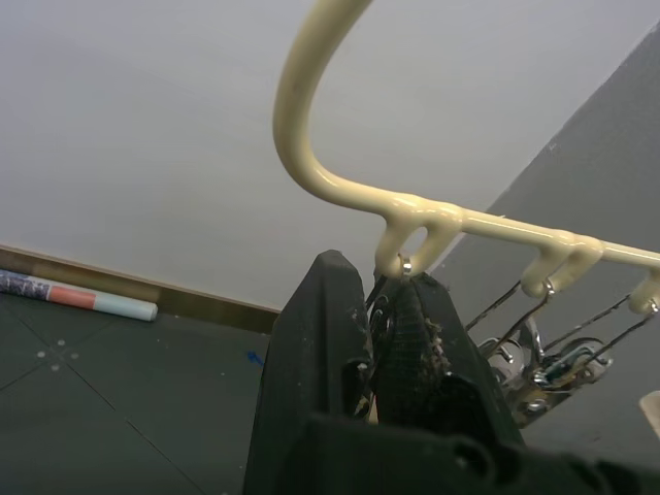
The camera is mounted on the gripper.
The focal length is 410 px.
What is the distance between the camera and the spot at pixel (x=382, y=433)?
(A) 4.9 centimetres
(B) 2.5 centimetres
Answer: A
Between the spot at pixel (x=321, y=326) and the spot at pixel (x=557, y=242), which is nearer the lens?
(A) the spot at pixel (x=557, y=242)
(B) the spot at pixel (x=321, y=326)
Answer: B
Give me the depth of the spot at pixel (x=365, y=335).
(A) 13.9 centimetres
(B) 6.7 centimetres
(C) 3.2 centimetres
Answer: B
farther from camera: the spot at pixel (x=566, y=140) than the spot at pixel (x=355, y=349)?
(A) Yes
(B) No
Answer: A
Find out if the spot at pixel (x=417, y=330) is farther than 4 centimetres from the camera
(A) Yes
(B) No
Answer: A
